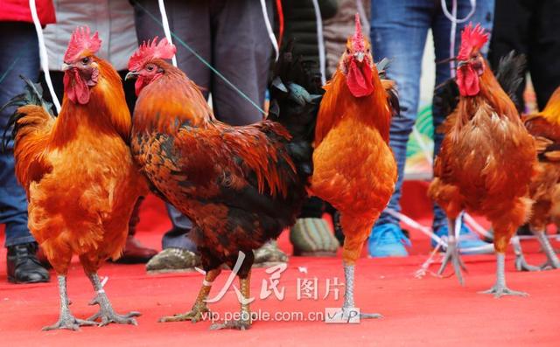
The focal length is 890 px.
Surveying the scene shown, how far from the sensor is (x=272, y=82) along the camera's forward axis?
3.56m

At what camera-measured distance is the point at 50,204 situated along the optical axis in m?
3.42

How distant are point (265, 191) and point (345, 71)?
22.4 inches

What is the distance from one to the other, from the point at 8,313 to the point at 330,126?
61.3 inches

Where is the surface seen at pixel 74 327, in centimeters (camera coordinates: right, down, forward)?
(-78, 58, 338)

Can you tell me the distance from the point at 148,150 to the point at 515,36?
336cm

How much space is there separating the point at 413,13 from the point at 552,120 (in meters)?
1.02

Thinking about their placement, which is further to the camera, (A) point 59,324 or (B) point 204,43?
(B) point 204,43

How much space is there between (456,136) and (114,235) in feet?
5.70

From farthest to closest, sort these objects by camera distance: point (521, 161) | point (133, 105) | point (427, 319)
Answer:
point (133, 105), point (521, 161), point (427, 319)

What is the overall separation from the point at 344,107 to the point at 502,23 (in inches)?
109

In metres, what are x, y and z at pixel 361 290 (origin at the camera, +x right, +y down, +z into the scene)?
(0.38, 0.55, 4.17)

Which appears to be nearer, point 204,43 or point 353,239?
point 353,239

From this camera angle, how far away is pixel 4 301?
160 inches

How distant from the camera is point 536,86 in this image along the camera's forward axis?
238 inches

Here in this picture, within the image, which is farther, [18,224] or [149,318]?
[18,224]

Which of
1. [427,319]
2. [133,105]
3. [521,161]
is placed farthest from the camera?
[133,105]

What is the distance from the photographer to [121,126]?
3553 mm

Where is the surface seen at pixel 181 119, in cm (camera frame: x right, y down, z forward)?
(-37, -21, 336)

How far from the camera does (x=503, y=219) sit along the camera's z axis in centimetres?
424

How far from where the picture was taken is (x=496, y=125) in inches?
164

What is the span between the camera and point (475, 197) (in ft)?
14.0

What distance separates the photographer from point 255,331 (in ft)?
10.6
